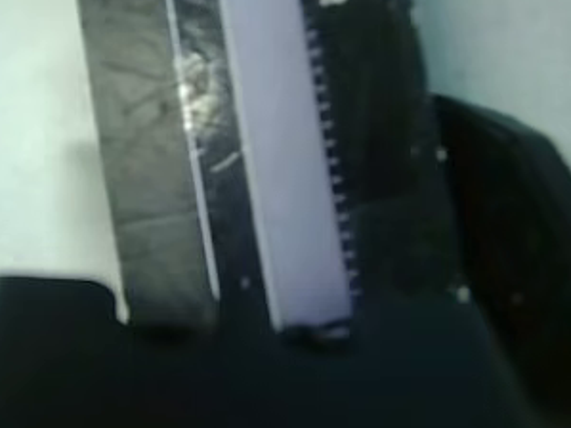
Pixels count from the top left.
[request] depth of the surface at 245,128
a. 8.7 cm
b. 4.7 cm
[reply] a
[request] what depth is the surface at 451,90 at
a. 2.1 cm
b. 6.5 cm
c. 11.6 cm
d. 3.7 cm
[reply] c
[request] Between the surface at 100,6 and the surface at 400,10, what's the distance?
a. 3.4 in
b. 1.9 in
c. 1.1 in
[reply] b
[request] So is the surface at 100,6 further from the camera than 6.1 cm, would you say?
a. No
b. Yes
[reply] b
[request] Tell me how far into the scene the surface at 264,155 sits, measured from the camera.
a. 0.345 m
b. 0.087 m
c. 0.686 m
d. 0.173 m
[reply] b
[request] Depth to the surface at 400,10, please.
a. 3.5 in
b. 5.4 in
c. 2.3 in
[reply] a
